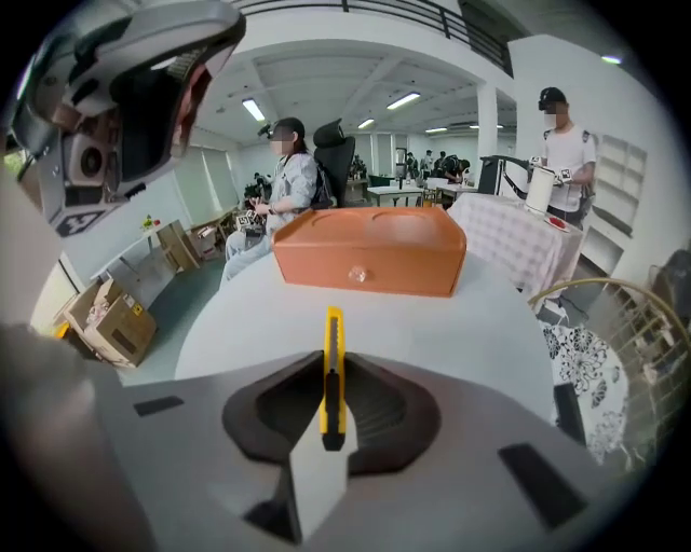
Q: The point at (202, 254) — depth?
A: 2.326 m
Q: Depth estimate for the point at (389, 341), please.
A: 0.151 m
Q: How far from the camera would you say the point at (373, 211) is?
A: 0.261 m
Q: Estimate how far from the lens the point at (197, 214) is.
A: 2.559 m
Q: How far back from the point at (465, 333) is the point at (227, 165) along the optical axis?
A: 3.295 m
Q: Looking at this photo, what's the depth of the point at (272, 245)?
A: 0.208 m
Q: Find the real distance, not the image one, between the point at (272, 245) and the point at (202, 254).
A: 3.175 m
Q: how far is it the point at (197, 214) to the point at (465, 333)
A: 4.138 m
